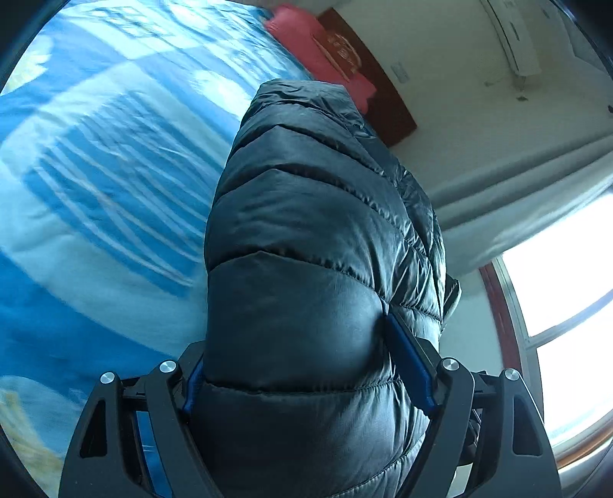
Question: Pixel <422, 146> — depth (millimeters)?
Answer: Estimated at 1416mm.

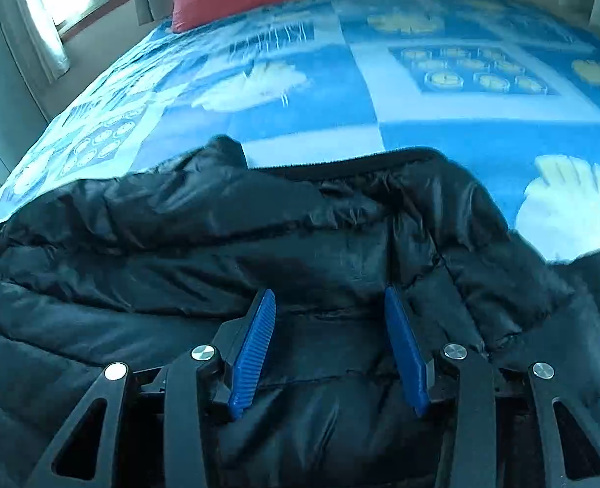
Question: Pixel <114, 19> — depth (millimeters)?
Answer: Estimated at 1092mm.

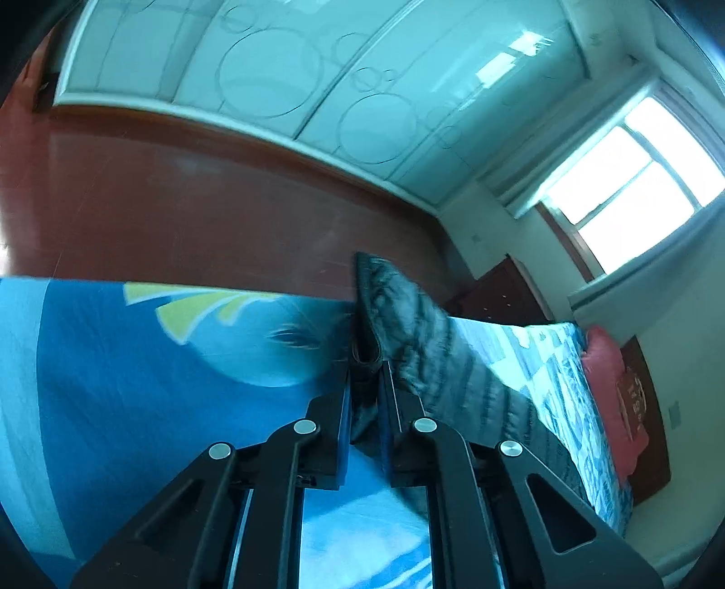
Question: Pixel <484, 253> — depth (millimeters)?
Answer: Estimated at 1912mm.

